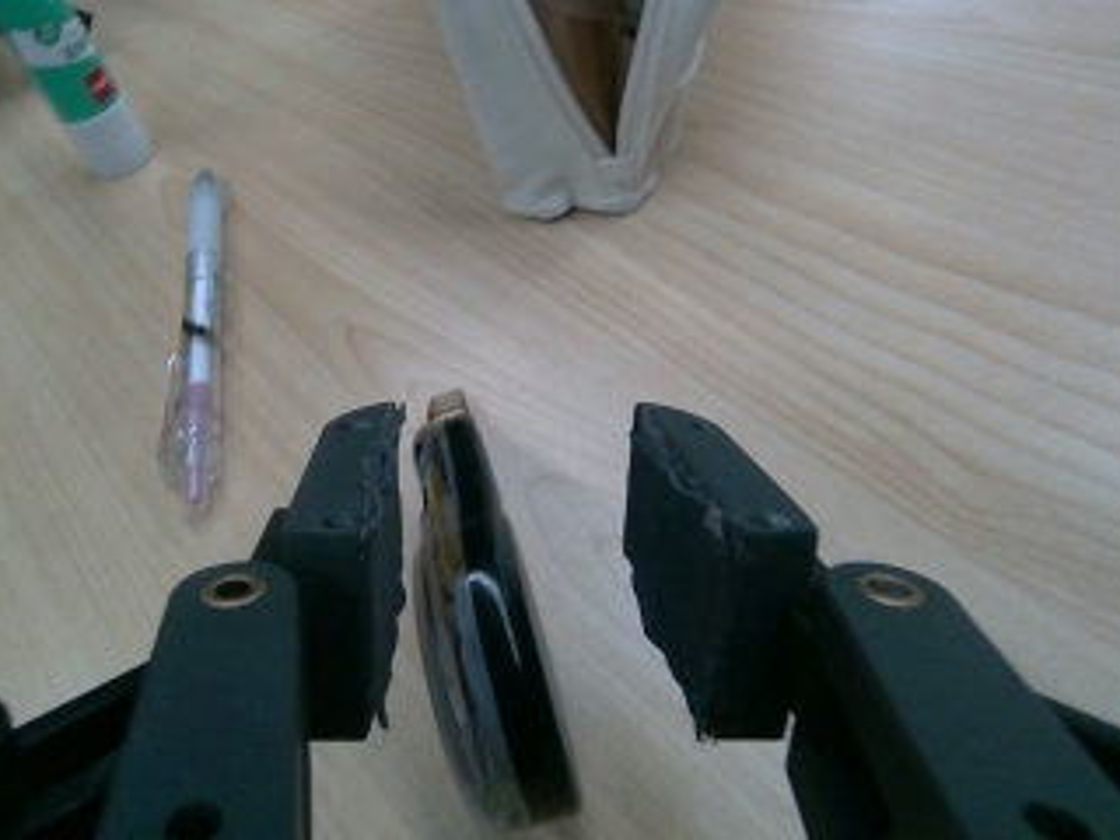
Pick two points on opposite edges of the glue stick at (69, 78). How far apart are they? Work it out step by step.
True size ≈ 2.4 cm
Endpoints: (46, 95), (100, 57)
Size in the image = √((100 - 46)² + (95 - 57)²) = 66 px
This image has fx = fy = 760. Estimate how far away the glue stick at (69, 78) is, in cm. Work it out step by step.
Distance from the camera = focal length · true size / size in the image = 760 · 2.4 / 66 = 27.6 cm
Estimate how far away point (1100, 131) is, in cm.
20.4
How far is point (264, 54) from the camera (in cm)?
34.1
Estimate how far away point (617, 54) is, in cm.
18.8
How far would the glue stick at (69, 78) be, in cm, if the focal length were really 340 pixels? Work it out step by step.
Distance from the camera = focal length · true size / size in the image = 340 · 2.4 / 66 = 12.4 cm
